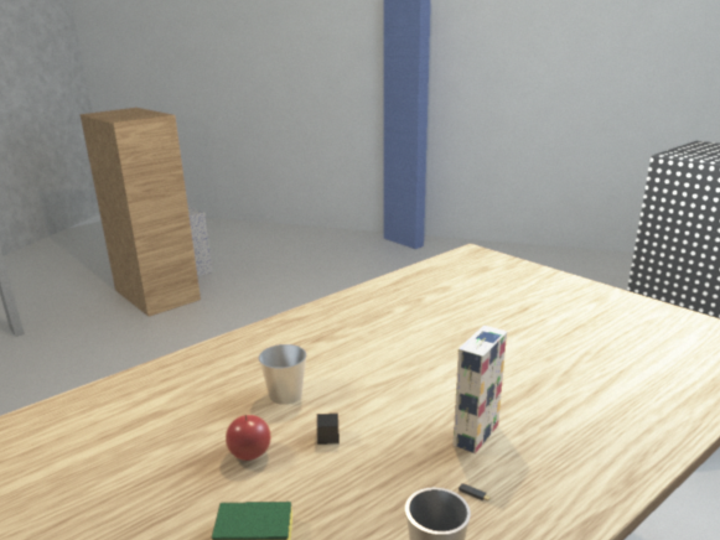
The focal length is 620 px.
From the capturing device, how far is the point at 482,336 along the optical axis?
0.933 meters

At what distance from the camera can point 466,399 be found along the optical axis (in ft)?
3.020

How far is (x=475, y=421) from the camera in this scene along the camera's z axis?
0.925 metres

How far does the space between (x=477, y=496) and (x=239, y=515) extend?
1.076ft

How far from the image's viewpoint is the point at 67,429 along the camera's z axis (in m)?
1.010

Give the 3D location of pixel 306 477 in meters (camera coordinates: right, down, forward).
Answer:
(-0.079, 0.309, 0.897)

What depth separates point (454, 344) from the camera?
1.264m

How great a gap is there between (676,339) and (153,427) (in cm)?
102.4

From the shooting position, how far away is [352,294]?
1.505 m

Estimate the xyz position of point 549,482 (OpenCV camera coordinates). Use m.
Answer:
(0.271, 0.307, 0.887)

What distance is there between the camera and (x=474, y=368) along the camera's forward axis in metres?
0.895

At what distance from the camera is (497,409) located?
3.244ft

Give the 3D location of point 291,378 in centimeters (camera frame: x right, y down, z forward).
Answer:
(-11.7, 18.8, 104.7)

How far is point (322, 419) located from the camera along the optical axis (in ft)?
3.190
